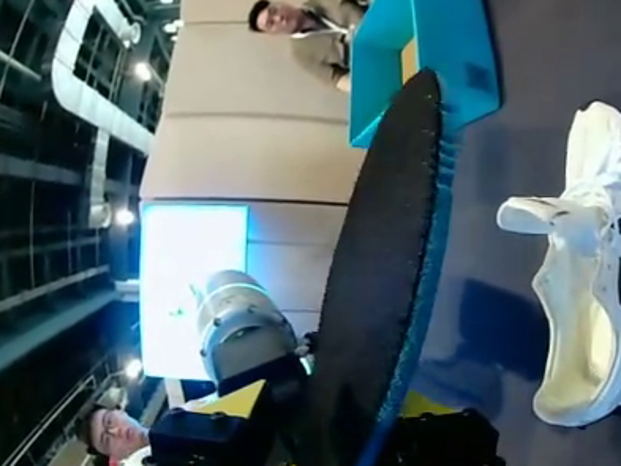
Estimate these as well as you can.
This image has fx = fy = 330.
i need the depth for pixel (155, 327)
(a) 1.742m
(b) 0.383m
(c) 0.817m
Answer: a
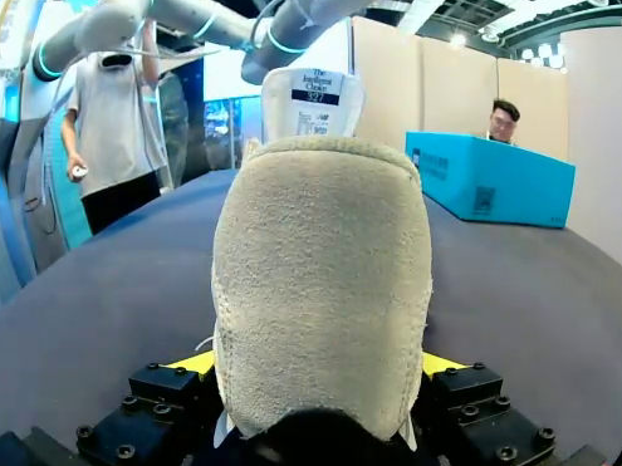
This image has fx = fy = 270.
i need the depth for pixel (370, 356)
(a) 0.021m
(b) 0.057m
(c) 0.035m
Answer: b
